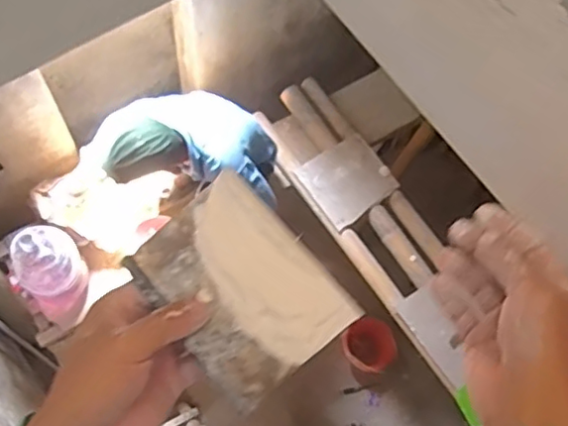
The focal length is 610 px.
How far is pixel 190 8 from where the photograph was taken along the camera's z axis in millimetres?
2677

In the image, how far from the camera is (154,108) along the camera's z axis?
7.310 feet

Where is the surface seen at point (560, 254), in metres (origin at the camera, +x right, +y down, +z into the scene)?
(0.247, 0.041, 0.572)

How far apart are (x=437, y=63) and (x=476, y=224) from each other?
221 millimetres

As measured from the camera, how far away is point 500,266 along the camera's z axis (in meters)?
0.38

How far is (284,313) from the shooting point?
14.04 inches

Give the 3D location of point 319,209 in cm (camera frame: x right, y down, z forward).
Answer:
(14.8, 0.0, 275.2)

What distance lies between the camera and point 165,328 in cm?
33.5

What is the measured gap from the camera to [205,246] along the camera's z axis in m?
0.37

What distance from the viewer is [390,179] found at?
8.887ft

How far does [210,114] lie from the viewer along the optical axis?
7.518 ft

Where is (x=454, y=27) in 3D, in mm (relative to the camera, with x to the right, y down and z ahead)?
(146, -158, 574)

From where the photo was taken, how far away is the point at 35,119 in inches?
98.31

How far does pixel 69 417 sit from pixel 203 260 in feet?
0.39
